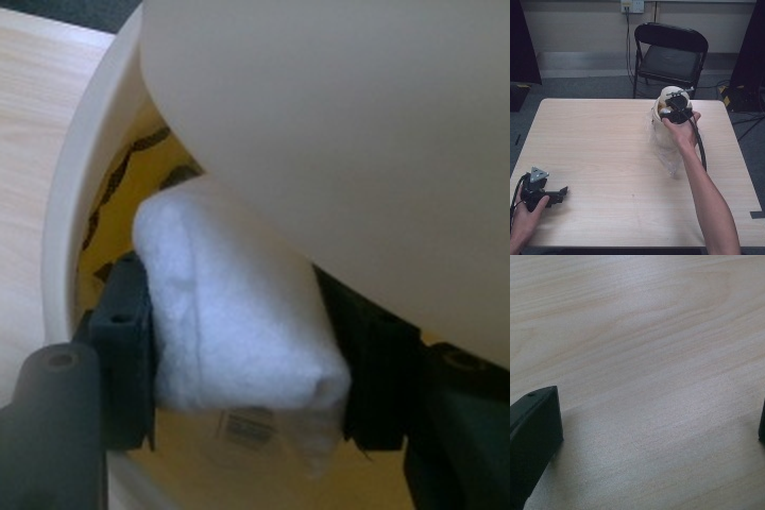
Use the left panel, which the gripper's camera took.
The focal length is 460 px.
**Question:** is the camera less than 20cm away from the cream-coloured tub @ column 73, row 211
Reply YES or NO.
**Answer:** YES

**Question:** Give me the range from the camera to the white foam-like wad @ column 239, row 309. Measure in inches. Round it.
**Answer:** 3in

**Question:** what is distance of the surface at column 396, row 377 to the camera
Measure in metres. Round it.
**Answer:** 0.08m

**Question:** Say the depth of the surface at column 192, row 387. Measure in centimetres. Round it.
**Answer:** 8cm

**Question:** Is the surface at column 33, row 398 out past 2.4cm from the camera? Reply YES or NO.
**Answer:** YES

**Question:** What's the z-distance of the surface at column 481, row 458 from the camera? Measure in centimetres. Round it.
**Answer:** 6cm

